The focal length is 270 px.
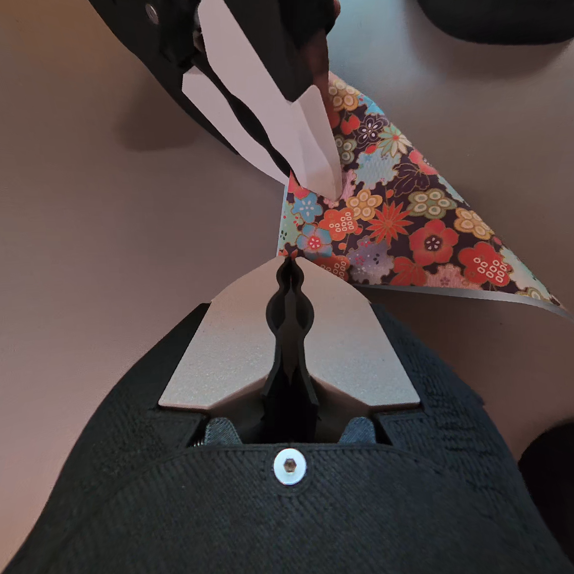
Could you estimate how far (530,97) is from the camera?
6.72 inches

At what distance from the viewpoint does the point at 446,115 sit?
16.7 centimetres

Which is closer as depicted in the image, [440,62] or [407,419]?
[407,419]

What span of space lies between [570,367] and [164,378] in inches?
7.57

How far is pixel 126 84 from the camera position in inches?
6.58

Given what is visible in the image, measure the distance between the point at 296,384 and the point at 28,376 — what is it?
0.13m

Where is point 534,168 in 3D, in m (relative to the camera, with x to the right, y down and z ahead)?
(0.152, -0.072, 0.161)

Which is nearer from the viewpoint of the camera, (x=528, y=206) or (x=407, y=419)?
(x=407, y=419)

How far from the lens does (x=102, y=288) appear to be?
142 millimetres

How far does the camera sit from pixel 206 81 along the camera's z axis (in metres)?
0.12

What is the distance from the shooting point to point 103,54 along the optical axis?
0.561 ft

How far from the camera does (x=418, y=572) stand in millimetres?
39

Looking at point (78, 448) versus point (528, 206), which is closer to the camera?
point (78, 448)

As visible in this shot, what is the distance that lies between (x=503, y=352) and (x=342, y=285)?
0.10 metres

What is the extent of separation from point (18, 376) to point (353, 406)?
16.1 centimetres

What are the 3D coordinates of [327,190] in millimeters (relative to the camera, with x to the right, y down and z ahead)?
(21, -49, 137)

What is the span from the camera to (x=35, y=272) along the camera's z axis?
14.3 cm

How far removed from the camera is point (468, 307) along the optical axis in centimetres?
14.4

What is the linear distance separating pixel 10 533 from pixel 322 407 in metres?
0.15

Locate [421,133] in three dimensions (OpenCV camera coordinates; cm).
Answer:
(8.4, -9.6, 16.4)

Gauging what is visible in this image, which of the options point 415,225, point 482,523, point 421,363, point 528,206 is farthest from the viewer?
point 528,206

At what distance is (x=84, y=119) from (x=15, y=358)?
0.14m

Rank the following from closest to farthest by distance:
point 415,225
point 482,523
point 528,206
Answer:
point 482,523 → point 415,225 → point 528,206
